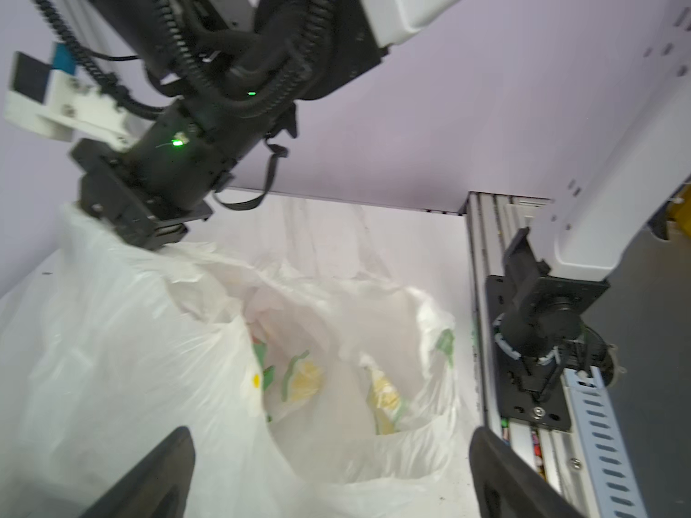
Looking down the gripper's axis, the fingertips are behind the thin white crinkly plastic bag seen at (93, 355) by 8 centimetres.
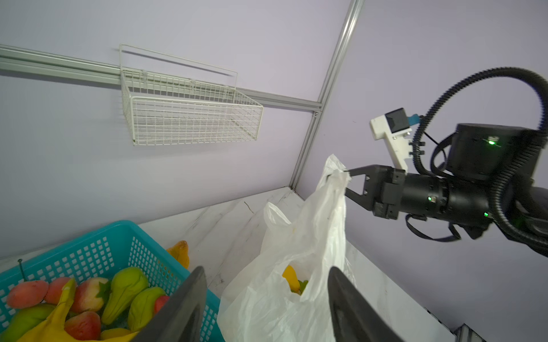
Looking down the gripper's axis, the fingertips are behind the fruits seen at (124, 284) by 18 centimetres.
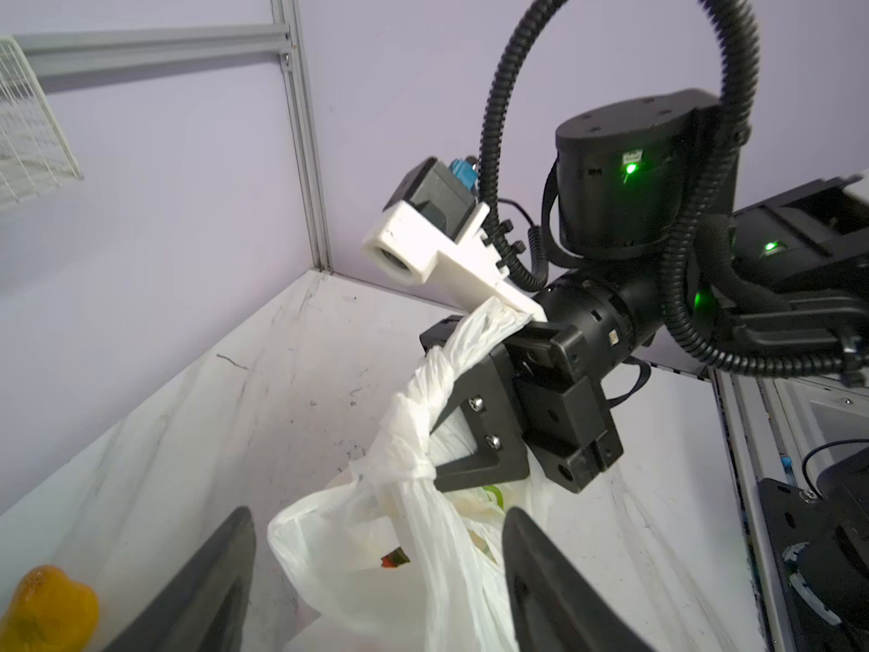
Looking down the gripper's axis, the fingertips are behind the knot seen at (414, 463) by 4 centimetres.
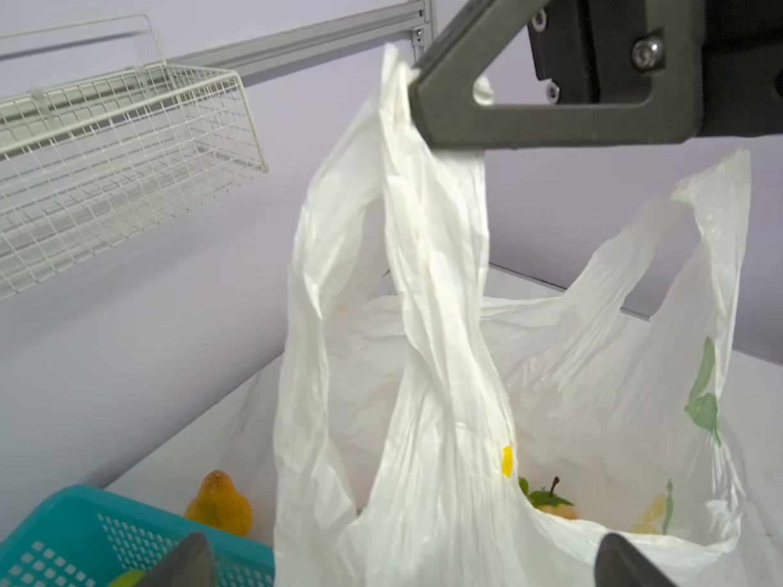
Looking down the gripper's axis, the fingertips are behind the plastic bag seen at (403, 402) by 4 centimetres.
